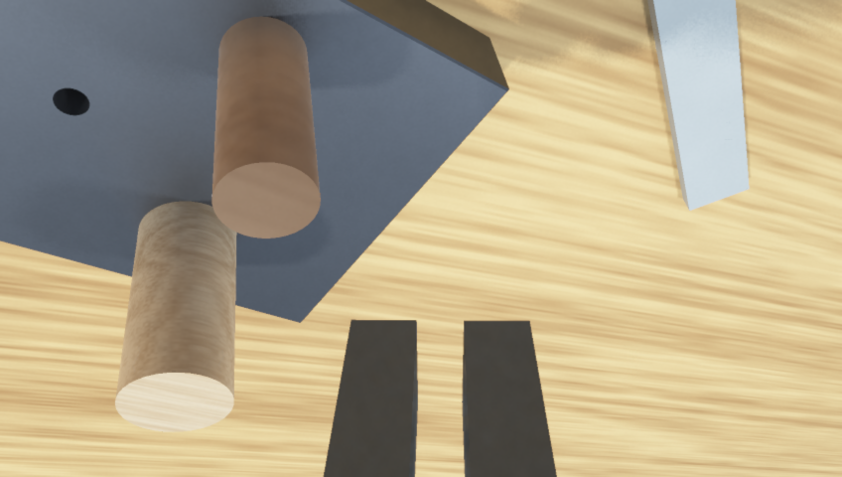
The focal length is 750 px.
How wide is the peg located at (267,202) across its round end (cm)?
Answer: 1.7 centimetres
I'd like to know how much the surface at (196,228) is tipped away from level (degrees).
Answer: 90°
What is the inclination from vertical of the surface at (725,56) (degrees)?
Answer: 90°
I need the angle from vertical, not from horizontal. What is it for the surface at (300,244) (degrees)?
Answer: 90°
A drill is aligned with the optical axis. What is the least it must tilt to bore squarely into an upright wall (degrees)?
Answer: 41°
